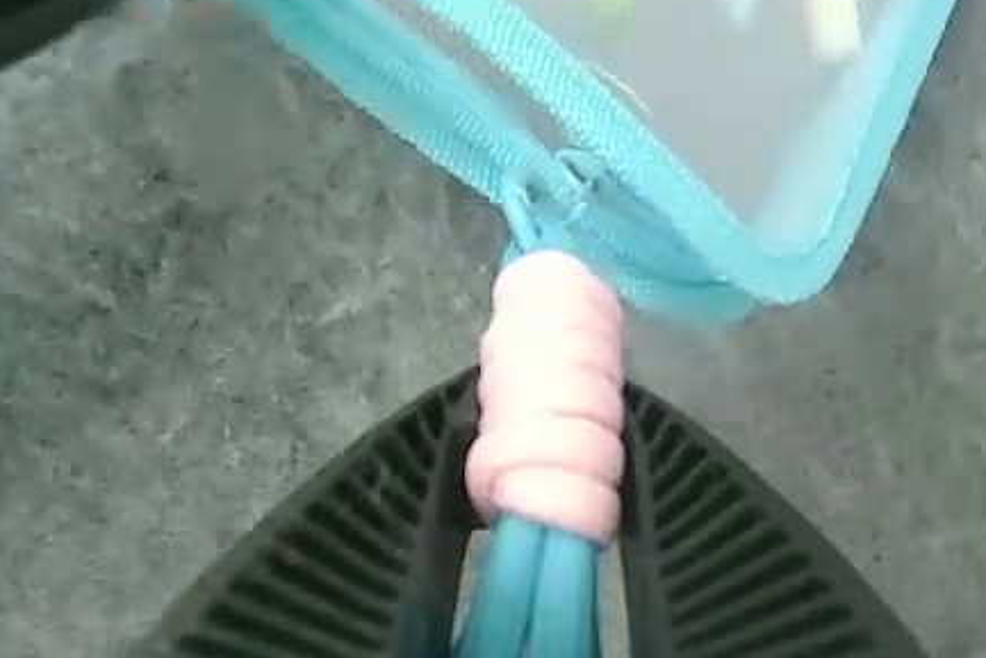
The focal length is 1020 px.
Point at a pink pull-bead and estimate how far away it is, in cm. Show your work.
Pixel: (545, 461)
Edges: (478, 388), (621, 401)
Size in the image = sqrt((621 - 478)**2 + (401 - 388)**2) = 144 px
Physical size ~ 1.7 cm
Depth = focal length * physical size / size in the image = 1020 * 1.7 / 144 = 12.0 cm
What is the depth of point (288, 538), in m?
0.099
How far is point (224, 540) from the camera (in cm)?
26.0
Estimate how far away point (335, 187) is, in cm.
27.4
